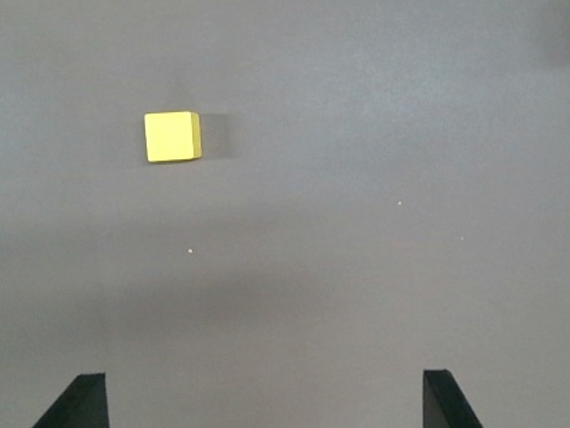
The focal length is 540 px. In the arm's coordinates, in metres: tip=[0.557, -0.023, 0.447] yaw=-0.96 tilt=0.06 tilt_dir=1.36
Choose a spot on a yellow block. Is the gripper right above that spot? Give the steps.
Yellow block: at (173, 132)
Spot straight below the gripper: (304, 210)
Offset right in the picture ≈ -0.135 m
Offset up in the picture ≈ 0.090 m
Picture right, in the arm's axes = (cos(yaw), sin(yaw)) = (cos(-0.96), sin(-0.96)) = (0.574, -0.819)
Picture up, in the arm's axes = (-sin(yaw), cos(yaw)) = (0.819, 0.574)
Move = offset right × picture right + offset up × picture up = -0.135 × (0.574, -0.819) + 0.090 × (0.819, 0.574) = (-0.004, 0.162) m
Target = tip + move = (0.557, -0.023) + (-0.004, 0.162) = (0.553, 0.139) m
Length of the move = √((-0.004)² + 0.162²) = 0.162 m
Lined up (within 0.02 m)? 0.162 ≥ 0.02, so no
